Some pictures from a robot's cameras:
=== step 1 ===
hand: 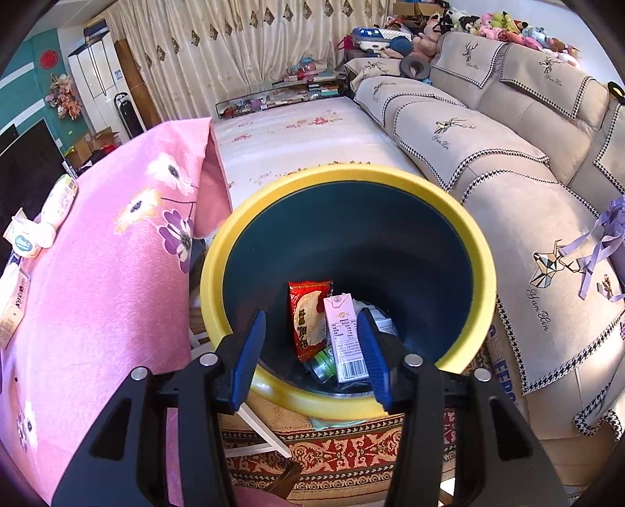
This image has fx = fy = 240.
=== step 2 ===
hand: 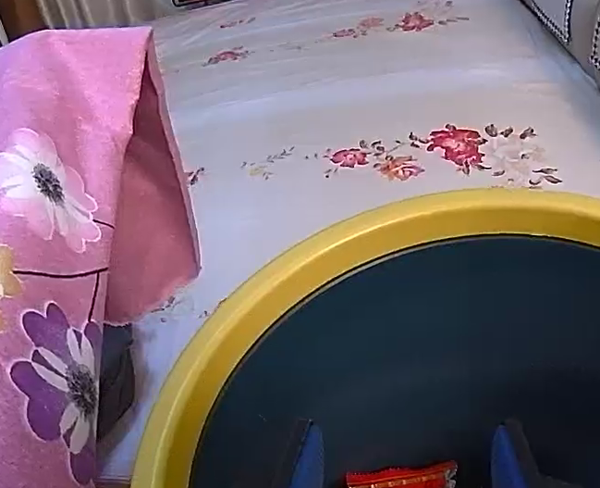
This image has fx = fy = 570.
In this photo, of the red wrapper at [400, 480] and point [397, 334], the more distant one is the red wrapper at [400, 480].
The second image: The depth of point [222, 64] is 167.3 cm.
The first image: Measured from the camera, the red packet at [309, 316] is 33.3 cm away.
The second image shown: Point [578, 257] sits 21.1 cm from the camera.
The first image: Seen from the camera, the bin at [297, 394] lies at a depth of 11.9 cm.
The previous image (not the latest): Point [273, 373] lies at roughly 13.5 cm from the camera.
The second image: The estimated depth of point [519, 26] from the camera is 148.8 cm.
